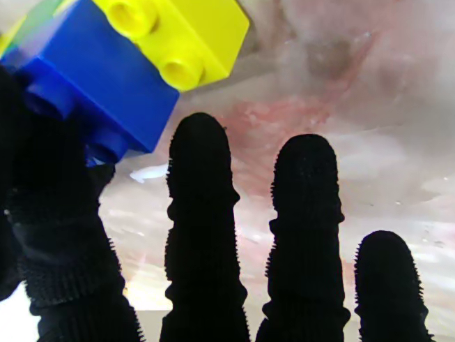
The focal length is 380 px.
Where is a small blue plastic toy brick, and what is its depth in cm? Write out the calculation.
Pixel: (88, 77)
Edge pixels: (62, 119), (136, 47)
Size in pixels = sqrt((136 - 62)^2 + (119 - 47)^2) = 103 px
Real size ≈ 2.5 cm
Depth = focal length * real size / size in pixels = 380 * 2.5 / 103 = 9.2 cm
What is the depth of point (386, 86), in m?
0.106
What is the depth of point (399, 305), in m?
0.118
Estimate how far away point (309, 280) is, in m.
0.108
